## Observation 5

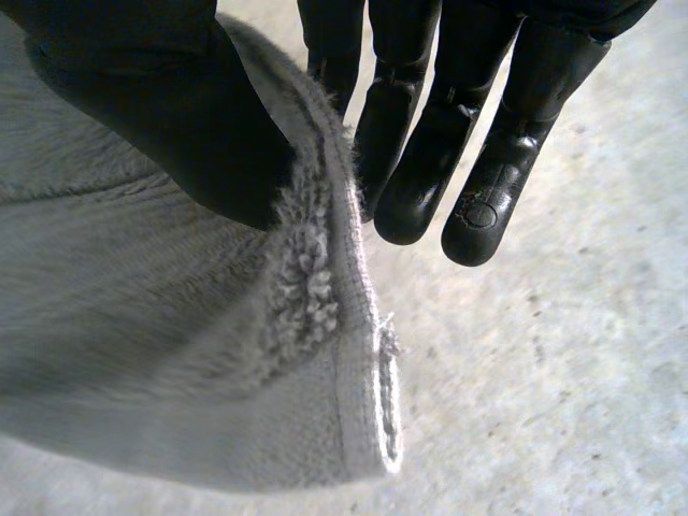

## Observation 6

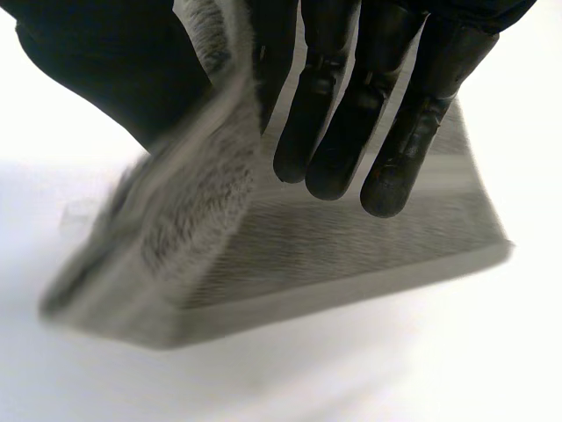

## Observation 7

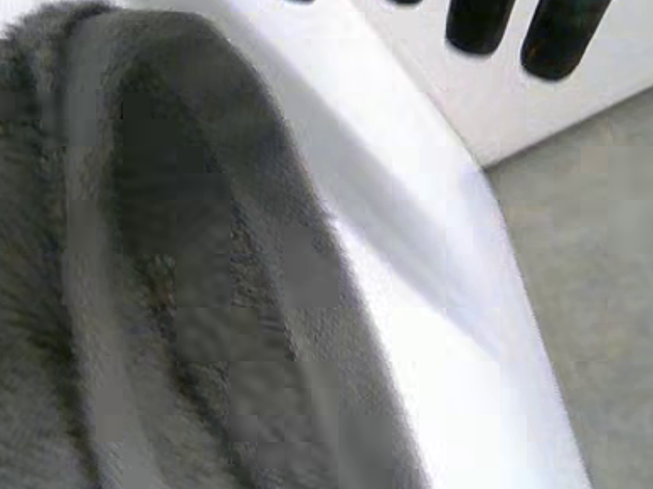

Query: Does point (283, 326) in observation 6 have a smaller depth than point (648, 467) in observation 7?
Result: Yes
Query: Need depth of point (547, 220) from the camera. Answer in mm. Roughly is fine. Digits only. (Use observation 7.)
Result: 798
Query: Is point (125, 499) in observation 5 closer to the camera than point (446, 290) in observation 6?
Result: No
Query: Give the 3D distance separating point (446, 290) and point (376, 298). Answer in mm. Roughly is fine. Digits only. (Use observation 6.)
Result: 70
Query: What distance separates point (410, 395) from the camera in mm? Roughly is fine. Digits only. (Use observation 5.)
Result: 547
